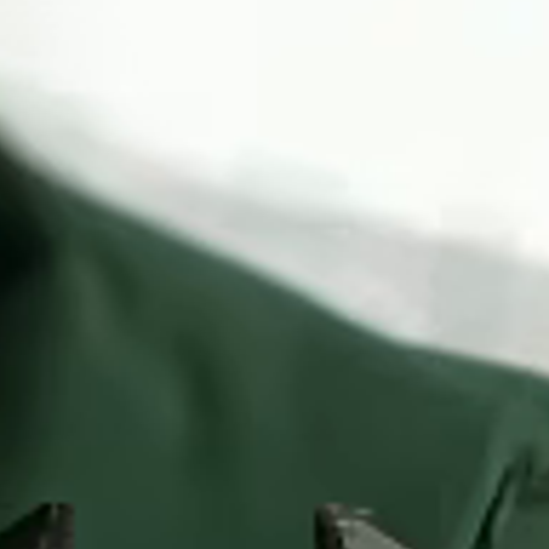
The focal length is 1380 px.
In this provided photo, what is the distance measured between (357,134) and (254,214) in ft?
0.13

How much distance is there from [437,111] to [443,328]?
2.20 inches

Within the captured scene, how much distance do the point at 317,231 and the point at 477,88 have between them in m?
0.07

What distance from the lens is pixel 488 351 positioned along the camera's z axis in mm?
377

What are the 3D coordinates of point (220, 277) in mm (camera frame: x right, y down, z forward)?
(-11, 1, 291)

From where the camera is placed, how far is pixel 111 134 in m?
0.27

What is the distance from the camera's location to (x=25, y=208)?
0.25 metres

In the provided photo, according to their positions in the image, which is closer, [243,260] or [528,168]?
[243,260]

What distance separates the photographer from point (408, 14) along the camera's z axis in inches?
13.31

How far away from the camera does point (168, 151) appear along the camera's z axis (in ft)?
0.92

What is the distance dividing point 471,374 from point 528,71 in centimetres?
8.5

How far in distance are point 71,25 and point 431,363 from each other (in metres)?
0.14

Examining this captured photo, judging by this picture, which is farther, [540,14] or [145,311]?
[540,14]

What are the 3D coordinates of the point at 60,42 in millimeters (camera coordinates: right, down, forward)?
(-40, -43, 257)

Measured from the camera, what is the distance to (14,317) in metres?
0.25

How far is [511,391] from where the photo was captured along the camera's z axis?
14.87 inches

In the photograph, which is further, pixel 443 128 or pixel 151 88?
pixel 443 128

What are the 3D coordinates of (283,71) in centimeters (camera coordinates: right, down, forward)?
(0.2, -4.5, 30.5)

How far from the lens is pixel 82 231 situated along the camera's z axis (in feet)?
0.85

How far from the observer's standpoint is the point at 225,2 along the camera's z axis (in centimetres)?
29.0

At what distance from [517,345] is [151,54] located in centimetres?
15.8
